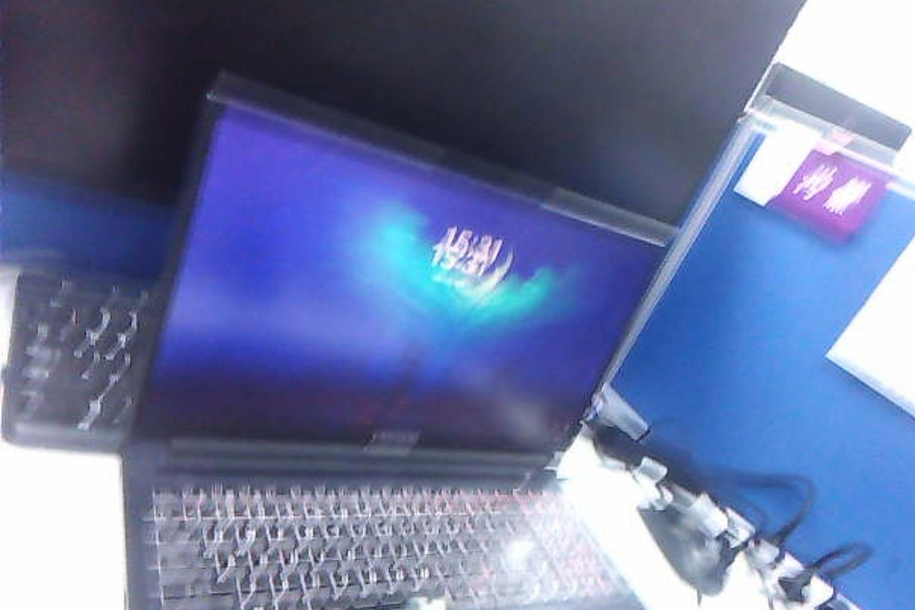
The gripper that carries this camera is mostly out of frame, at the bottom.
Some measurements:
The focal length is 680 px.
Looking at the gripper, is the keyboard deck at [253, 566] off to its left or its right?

left

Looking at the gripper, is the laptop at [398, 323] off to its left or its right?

left

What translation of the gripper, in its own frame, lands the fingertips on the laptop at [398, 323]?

left: 6.2 cm, down: 14.3 cm, forward: 35.1 cm

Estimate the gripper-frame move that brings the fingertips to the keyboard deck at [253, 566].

left: 13.2 cm, down: 22.8 cm, forward: 21.4 cm

